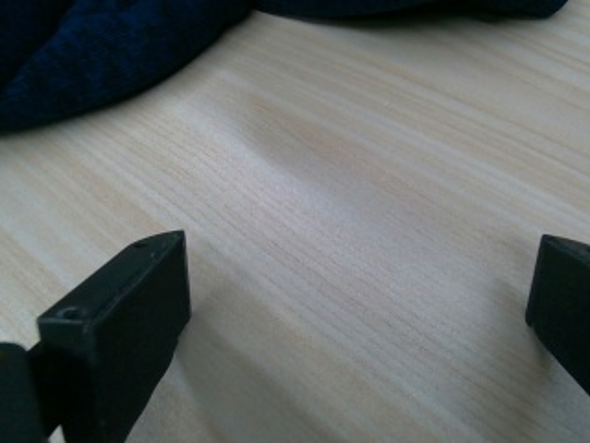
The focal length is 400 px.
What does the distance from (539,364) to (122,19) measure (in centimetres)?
16.2

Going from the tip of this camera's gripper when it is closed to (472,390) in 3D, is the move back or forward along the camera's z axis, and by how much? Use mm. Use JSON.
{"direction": "back", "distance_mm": 19}

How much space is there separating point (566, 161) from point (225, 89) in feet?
0.374

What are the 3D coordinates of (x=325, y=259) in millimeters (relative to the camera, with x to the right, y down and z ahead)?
(9, 10, 109)

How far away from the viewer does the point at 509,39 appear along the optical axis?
0.480 ft

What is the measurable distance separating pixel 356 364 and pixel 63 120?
122 mm

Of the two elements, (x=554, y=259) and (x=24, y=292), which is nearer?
(x=554, y=259)

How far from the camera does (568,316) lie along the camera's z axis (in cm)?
7.3

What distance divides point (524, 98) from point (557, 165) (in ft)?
0.092

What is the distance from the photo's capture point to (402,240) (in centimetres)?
11.1

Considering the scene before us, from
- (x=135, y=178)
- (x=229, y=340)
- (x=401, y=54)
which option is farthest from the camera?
(x=401, y=54)

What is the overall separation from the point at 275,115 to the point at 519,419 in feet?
0.359

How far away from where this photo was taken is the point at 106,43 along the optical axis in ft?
0.446

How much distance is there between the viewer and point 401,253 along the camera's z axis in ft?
0.358

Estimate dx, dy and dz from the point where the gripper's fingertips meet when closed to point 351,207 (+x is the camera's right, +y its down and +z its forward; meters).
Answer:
(0.001, -0.010, 0.005)

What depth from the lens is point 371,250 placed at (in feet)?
0.361

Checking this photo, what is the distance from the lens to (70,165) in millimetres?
129

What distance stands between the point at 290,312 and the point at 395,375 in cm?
3.0

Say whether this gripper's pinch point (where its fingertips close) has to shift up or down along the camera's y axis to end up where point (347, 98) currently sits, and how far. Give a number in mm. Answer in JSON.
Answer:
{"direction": "up", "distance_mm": 48}

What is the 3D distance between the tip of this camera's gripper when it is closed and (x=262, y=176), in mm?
34

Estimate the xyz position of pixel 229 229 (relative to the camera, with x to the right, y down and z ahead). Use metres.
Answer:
(-0.018, 0.002, 0.115)

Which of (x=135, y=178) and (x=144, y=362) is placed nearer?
(x=144, y=362)

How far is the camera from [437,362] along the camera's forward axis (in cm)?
9.6

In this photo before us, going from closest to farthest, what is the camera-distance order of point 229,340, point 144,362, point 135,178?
1. point 144,362
2. point 229,340
3. point 135,178

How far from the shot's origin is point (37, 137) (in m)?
0.135

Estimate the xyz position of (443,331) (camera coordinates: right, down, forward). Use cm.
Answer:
(3.8, 2.8, 9.9)
